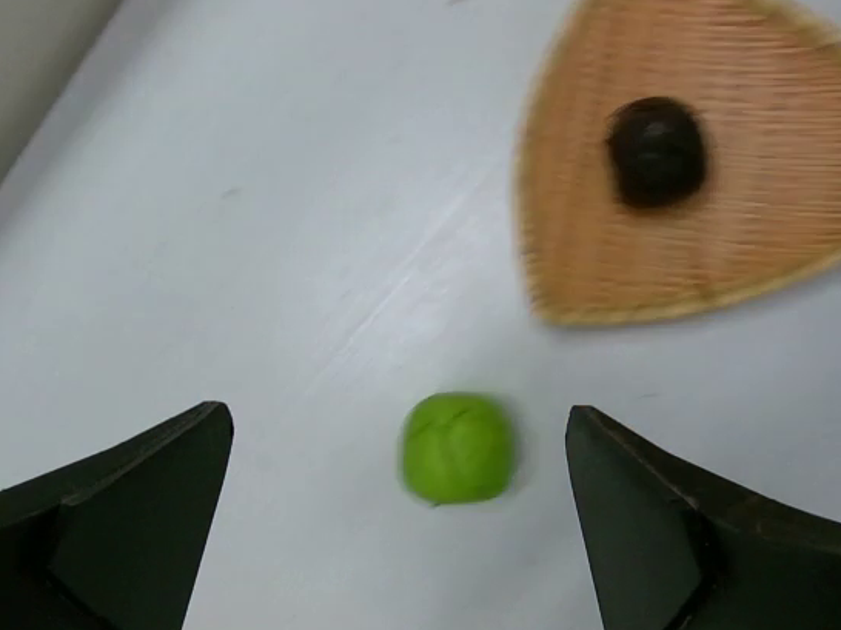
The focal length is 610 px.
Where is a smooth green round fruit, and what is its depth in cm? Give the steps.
Pixel: (459, 450)
Opposite edges: (402, 449), (513, 449)
Size in the image = 513 - 402 = 111 px
Physical size ≈ 6.4 cm
Distance = focal length * physical size / size in the image = 610 * 6.4 / 111 = 35.2 cm
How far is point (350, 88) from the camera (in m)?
0.42
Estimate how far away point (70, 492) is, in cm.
9.0
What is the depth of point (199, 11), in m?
0.44
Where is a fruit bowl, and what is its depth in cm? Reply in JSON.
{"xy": [737, 268], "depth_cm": 34.2}
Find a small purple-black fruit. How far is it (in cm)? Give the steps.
Pixel: (655, 150)
Opposite edges: (644, 98), (671, 206)
Size in the image = sqrt((671 - 644)^2 + (206 - 98)^2) = 111 px
Physical size ≈ 6.1 cm
Distance = focal length * physical size / size in the image = 610 * 6.1 / 111 = 33.5 cm
